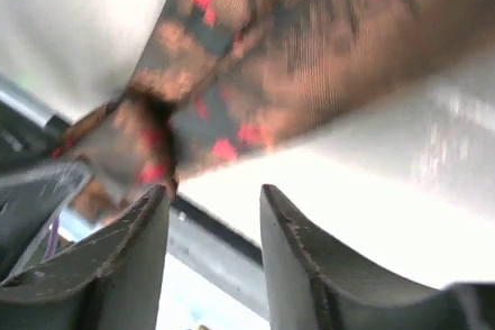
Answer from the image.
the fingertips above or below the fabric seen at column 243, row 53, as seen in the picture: below
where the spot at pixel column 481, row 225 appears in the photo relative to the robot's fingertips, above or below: below
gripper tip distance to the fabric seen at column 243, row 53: 5.0 centimetres
